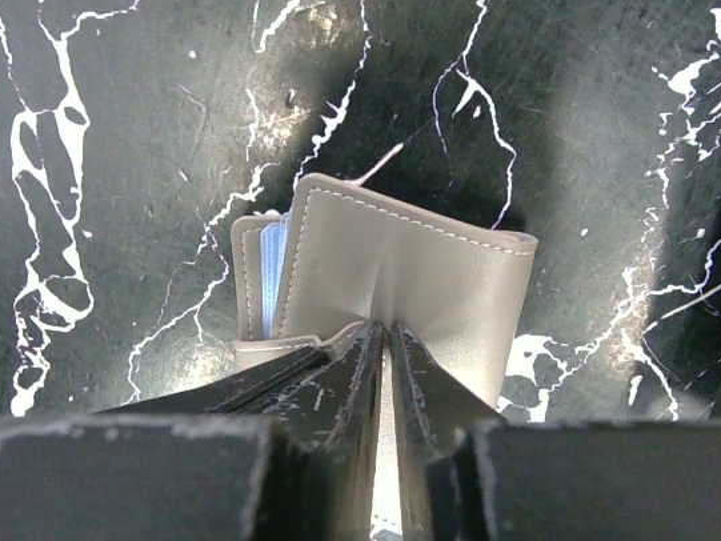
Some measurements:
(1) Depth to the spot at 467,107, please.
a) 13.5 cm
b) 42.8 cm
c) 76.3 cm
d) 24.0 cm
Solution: a)
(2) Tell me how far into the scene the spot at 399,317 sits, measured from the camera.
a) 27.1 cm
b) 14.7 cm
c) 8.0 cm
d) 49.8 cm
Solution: b)
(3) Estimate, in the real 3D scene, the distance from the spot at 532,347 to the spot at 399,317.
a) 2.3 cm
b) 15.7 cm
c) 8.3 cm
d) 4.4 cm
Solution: d)
